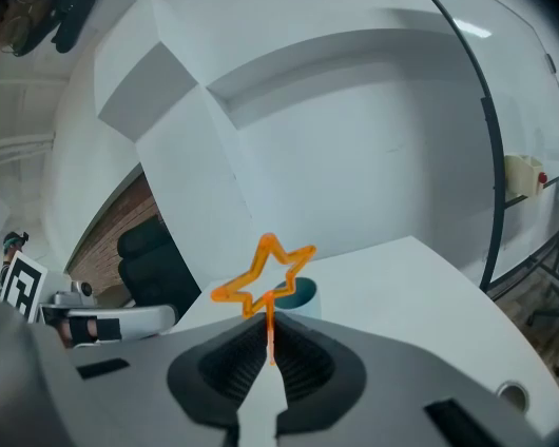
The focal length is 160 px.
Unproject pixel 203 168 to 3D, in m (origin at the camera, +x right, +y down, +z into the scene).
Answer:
(-0.260, -0.194, 0.503)

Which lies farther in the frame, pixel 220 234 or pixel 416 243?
pixel 220 234

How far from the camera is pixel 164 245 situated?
710 mm

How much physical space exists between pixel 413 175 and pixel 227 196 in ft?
2.442

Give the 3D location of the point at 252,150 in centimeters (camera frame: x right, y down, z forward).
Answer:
(-11.0, -30.9, 63.6)

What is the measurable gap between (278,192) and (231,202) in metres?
0.226

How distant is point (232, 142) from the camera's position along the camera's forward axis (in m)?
0.543

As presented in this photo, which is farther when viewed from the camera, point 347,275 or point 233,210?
point 233,210

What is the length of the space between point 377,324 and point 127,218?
1479 mm

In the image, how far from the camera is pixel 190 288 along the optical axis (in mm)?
722

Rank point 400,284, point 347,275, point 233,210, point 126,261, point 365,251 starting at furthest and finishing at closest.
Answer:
point 126,261
point 233,210
point 365,251
point 347,275
point 400,284

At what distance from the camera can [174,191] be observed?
1.806 feet

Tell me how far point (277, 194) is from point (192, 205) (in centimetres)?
34.5

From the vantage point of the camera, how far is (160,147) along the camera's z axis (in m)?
0.504

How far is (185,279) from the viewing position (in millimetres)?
720

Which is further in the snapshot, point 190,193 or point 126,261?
point 126,261

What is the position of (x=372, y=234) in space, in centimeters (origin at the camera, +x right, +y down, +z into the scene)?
(41.2, 4.4, 65.1)

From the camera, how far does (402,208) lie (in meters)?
0.597

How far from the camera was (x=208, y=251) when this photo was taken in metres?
0.601

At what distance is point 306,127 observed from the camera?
0.579 metres

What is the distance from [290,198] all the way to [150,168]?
2.009 ft

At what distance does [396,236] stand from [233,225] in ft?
2.279

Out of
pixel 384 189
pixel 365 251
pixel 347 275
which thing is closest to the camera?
pixel 347 275
